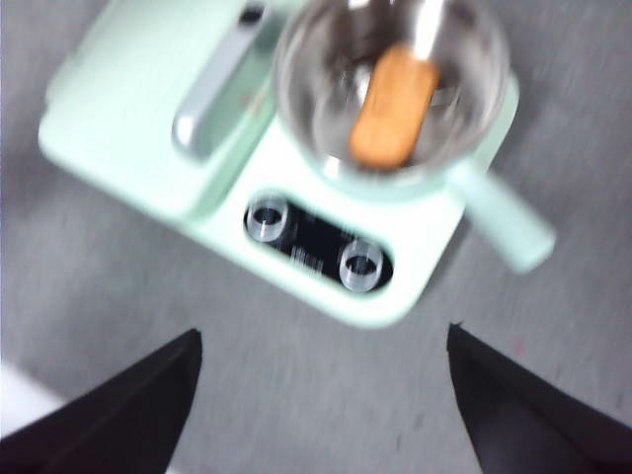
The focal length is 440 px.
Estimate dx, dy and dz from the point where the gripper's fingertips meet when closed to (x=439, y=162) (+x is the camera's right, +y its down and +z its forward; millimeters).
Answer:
(72, -76, 158)

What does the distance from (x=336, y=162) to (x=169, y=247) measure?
0.230m

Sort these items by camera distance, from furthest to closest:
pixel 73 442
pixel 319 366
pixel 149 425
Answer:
pixel 319 366 > pixel 149 425 > pixel 73 442

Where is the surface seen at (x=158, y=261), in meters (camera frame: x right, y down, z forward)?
(-0.162, 0.025, 0.437)

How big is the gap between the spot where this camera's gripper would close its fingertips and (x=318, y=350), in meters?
0.292

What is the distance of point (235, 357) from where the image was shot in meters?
0.412

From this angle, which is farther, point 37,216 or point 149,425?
point 37,216

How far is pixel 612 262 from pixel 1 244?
58.8 cm

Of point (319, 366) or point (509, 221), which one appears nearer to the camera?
point (509, 221)

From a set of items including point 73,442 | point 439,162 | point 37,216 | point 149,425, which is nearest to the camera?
point 73,442

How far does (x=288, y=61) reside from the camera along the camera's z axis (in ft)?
0.985

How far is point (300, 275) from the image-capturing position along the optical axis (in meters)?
0.366

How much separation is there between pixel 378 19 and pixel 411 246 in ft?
0.552

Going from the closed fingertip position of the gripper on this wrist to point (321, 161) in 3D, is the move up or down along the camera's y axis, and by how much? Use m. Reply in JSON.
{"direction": "up", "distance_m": 0.078}

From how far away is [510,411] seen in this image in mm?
88

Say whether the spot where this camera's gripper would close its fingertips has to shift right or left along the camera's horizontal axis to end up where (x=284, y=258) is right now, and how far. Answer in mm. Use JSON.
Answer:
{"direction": "left", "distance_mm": 33}

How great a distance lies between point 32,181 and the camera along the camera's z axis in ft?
1.533

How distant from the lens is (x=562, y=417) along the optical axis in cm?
7.7

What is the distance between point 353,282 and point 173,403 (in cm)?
25.2

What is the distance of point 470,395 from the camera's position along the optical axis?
106mm

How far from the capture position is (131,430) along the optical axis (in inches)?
3.41

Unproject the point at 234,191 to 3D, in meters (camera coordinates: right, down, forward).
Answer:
(-0.077, -0.038, 0.382)

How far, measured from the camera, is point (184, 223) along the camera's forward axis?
0.383 m

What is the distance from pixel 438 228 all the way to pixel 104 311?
325 millimetres

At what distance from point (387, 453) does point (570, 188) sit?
28.7 centimetres

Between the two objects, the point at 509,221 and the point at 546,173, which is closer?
the point at 509,221

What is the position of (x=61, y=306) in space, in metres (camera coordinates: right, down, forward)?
(-0.257, 0.070, 0.439)
